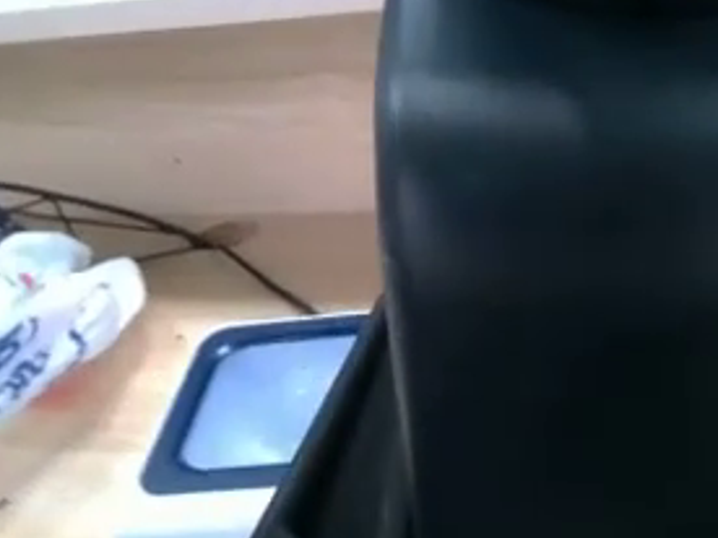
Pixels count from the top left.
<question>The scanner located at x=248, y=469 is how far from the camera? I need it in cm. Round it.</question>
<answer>30 centimetres</answer>
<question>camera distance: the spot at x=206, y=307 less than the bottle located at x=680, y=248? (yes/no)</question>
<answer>no</answer>
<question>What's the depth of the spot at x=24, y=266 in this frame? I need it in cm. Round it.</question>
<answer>46 centimetres</answer>
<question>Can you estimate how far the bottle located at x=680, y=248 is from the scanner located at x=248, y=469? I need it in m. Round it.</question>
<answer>0.27 metres</answer>
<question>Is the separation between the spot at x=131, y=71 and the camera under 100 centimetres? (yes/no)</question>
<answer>yes</answer>
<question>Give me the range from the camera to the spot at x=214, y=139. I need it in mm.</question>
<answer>666 millimetres</answer>
